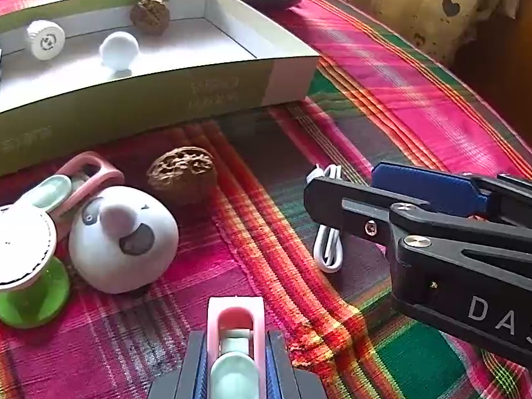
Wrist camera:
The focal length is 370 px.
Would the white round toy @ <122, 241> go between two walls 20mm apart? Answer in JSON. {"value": false}
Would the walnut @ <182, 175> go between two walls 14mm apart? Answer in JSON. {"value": false}
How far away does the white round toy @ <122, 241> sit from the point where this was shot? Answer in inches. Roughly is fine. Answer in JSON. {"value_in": 5}
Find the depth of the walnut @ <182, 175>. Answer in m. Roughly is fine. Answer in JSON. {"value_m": 0.15}
